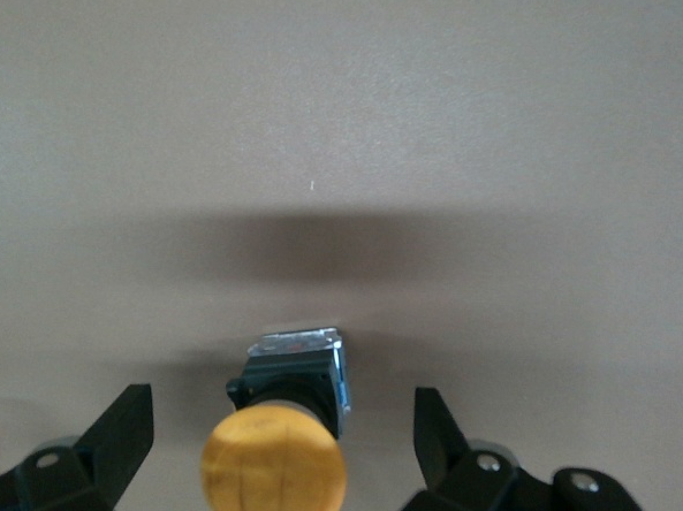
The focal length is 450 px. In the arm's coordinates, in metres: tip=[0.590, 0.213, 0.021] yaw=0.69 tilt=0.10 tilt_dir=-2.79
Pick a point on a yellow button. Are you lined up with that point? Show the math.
Yellow button: at (275, 465)
Spot straight below the gripper: (288, 398)
Error right in the image ~ 0.004 m
Error up in the image ~ 0.005 m (as if seen from straight overhead; perspective puts the point's pixel below the landing spot)
Image right, in the arm's axes = (cos(yaw), sin(yaw)) = (cos(0.69), sin(0.69)) = (0.771, 0.637)
Image up, in the arm's axes = (-sin(yaw), cos(yaw)) = (-0.637, 0.771)
Move = error right * image right + error up * image up = 0.004 * (0.771, 0.637) + 0.005 * (-0.637, 0.771) = (0.000, 0.006) m
Goal = tip + move = (0.590, 0.213) + (0.000, 0.006) = (0.590, 0.219) m
Distance to move = sqrt(0.000**2 + 0.006**2) = 0.006 m
Lined up (within 0.02 m)? 0.006 < 0.02, so yes
